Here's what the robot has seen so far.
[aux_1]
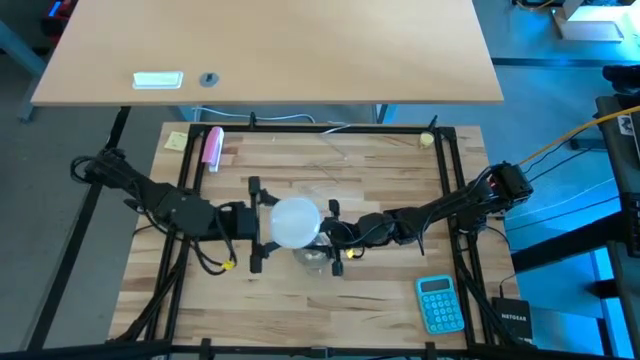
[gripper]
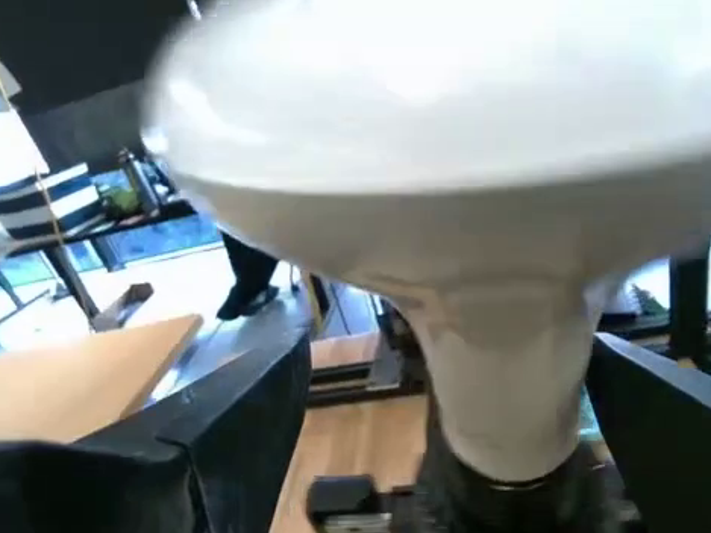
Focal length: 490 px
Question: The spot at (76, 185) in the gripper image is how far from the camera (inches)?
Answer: Its depth is about 79.8 in.

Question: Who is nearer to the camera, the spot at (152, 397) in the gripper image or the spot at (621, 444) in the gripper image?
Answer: The closer one is the spot at (621, 444) in the gripper image.

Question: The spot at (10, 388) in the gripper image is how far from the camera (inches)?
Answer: I'd say 37.3 in.

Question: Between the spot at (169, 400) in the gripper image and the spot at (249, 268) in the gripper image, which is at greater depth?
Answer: That's the spot at (249, 268) in the gripper image.

